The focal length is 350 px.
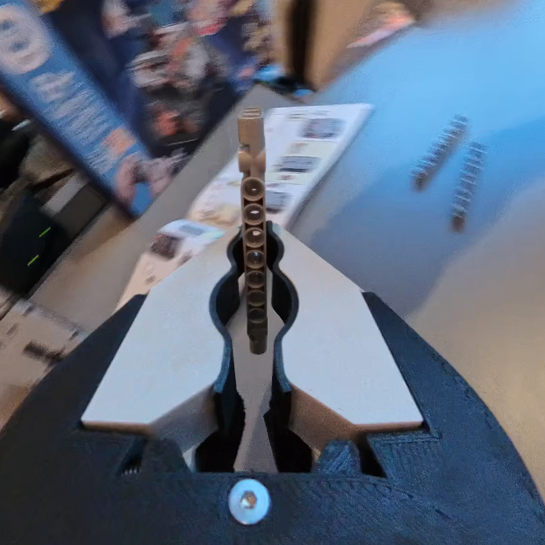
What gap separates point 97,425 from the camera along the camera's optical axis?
0.06 metres

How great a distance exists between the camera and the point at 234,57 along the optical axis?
44.3 centimetres

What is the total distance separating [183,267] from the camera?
106 millimetres

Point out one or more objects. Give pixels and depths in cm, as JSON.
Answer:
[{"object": "tan connector", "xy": [251, 136], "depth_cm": 9.5}, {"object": "kit box", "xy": [136, 46], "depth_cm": 34.5}]

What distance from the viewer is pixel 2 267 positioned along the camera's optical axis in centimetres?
39.9

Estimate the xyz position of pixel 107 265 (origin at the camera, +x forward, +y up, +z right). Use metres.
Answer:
(0.385, 0.009, -0.189)

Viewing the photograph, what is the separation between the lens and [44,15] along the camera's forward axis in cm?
28.0

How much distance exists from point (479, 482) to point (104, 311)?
13.71 inches

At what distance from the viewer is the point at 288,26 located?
4.12 inches

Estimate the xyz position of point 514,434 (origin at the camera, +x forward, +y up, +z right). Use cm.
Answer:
(17.2, -7.5, 11.3)

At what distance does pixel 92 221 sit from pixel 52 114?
174mm

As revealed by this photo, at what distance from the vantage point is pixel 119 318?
8.7 centimetres

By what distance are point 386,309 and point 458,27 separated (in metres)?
0.42

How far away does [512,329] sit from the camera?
0.20 metres
